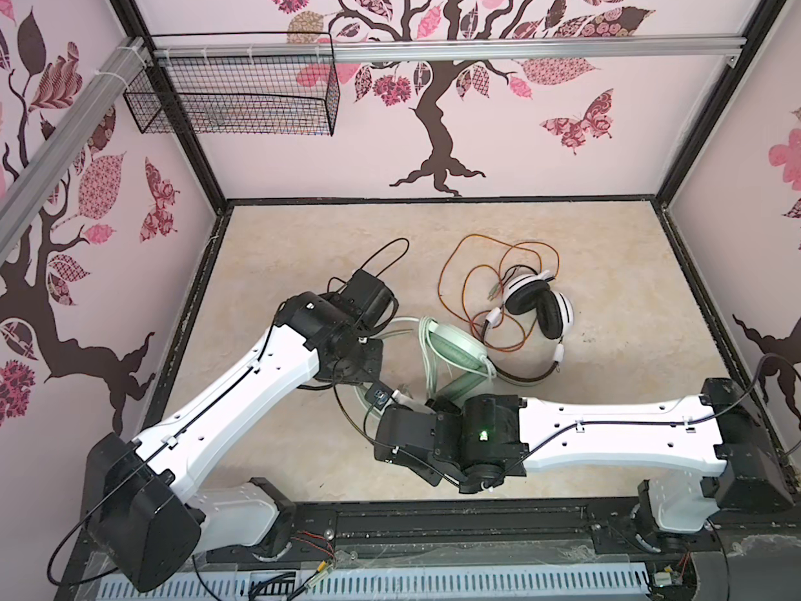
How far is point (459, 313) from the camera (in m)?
1.020
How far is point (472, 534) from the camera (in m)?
0.766
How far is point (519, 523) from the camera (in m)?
0.782
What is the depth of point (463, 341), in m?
0.730
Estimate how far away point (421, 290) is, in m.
1.068
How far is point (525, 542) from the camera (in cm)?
74.8
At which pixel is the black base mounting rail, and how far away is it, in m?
(405, 530), 0.772 m
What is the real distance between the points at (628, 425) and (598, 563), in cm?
44.2
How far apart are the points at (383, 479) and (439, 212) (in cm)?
64.7
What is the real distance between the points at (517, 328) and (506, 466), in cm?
54.2
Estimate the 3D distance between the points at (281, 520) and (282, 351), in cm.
31.7
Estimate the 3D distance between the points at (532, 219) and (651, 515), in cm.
70.2
